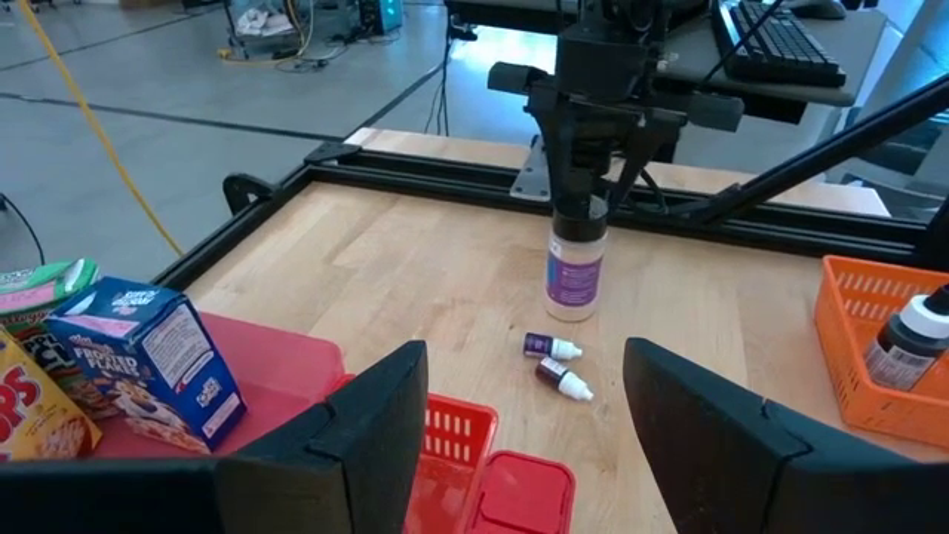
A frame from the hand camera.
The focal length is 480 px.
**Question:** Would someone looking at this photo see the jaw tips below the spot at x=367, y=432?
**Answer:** No.

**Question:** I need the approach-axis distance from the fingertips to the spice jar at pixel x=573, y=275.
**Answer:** 0.288 m.

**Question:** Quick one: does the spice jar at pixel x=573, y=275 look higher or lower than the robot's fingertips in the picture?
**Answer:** Higher.

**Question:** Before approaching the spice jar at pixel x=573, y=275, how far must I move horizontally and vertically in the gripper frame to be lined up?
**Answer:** Right: 0.070 m, down: 0.087 m.

